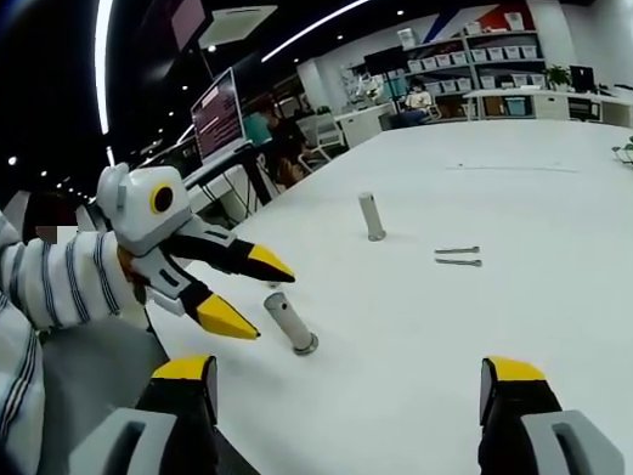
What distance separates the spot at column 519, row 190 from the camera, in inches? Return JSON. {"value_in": 12.2}
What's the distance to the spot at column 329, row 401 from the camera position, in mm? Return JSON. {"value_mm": 170}
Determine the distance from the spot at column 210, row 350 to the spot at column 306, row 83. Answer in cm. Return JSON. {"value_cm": 658.4}
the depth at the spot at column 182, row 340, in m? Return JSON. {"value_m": 0.308}
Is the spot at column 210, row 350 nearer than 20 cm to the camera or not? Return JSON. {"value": false}
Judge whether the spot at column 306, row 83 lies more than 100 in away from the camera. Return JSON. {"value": true}
